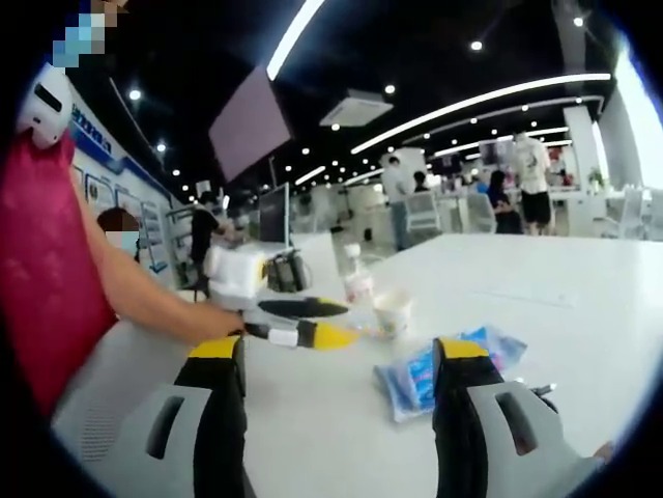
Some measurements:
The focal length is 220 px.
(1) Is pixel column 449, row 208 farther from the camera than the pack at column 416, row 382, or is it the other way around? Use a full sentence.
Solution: In terms of distance to the camera, between pixel column 449, row 208 and the pack at column 416, row 382 the larger belongs to pixel column 449, row 208.
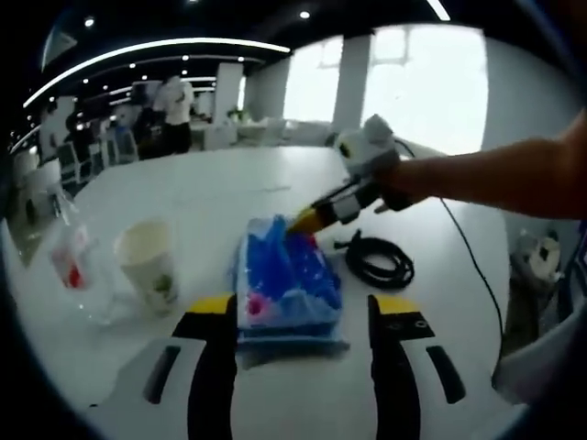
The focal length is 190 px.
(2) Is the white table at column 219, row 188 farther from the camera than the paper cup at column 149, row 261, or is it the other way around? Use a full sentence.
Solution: In terms of distance to the camera, between the white table at column 219, row 188 and the paper cup at column 149, row 261 the larger belongs to the white table.
